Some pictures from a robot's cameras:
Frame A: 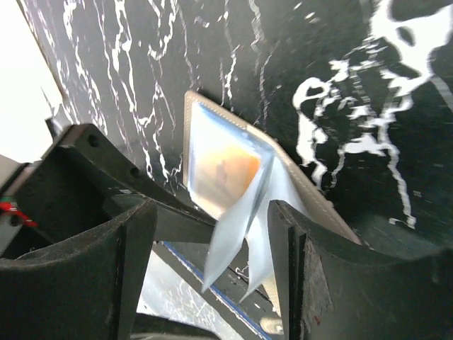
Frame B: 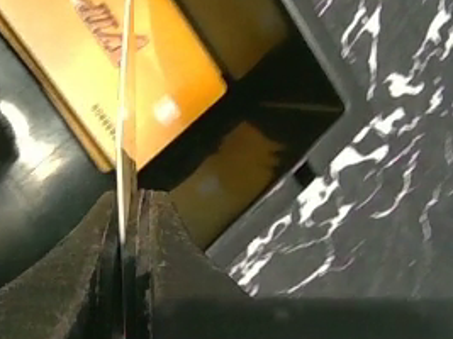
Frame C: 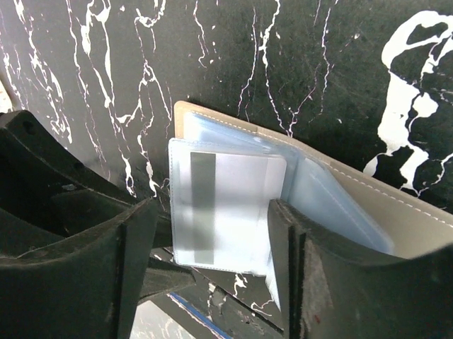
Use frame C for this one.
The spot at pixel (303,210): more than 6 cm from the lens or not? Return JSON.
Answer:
{"result": true}
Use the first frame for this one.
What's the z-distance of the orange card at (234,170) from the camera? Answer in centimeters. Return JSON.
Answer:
{"result_cm": 19.6}
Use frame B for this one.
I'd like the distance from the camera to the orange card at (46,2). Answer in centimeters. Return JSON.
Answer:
{"result_cm": 21.8}
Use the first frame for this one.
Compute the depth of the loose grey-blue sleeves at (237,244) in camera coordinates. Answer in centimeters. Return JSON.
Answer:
{"result_cm": 19.6}
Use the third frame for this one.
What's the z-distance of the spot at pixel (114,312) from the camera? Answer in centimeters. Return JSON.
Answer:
{"result_cm": 9.0}
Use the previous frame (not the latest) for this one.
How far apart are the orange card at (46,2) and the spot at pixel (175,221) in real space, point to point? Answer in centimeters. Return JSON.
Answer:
{"result_cm": 12.9}
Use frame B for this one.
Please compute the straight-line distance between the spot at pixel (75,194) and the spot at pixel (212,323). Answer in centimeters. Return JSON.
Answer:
{"result_cm": 22.2}
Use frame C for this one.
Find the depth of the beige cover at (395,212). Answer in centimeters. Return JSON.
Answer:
{"result_cm": 11.6}
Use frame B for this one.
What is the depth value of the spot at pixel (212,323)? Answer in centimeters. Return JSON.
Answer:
{"result_cm": 3.4}
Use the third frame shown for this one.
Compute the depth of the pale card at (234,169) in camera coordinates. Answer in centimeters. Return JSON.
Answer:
{"result_cm": 13.8}
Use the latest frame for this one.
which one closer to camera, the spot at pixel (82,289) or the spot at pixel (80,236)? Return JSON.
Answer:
{"result": "spot at pixel (82,289)"}
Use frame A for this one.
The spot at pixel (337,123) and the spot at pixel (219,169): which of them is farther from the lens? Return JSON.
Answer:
{"result": "spot at pixel (219,169)"}
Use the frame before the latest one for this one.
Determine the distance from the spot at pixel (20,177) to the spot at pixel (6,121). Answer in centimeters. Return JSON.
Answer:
{"result_cm": 2.1}
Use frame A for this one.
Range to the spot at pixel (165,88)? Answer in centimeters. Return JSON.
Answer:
{"result_cm": 23.7}
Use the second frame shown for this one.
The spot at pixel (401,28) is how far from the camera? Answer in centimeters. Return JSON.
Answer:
{"result_cm": 32.8}
